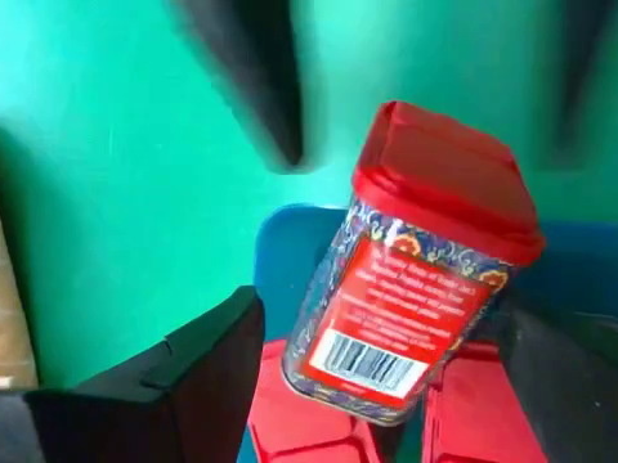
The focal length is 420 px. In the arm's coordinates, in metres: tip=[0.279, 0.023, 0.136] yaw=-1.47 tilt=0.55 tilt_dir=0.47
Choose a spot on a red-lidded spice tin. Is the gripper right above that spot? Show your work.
Red-lidded spice tin: at (417, 269)
Where the gripper would land: (377, 307)
Gap right in the image ≈ 0.012 m
Gap up in the image ≈ 0.009 m
Image right, in the arm's axes = (cos(yaw), sin(yaw)) = (cos(-1.47), sin(-1.47)) = (0.101, -0.995)
Image up, in the arm's axes = (-sin(yaw), cos(yaw)) = (0.995, 0.101)
Move = gap right × image right + gap up × image up = 0.012 × (0.101, -0.995) + 0.009 × (0.995, 0.101) = (0.010, -0.011) m
New position = tip + move = (0.279, 0.023) + (0.010, -0.011) = (0.289, 0.012) m
Length of the move = √(0.010² + (-0.011)²) = 0.015 m
Lined up (within 0.02 m)? 0.015 < 0.02, so yes
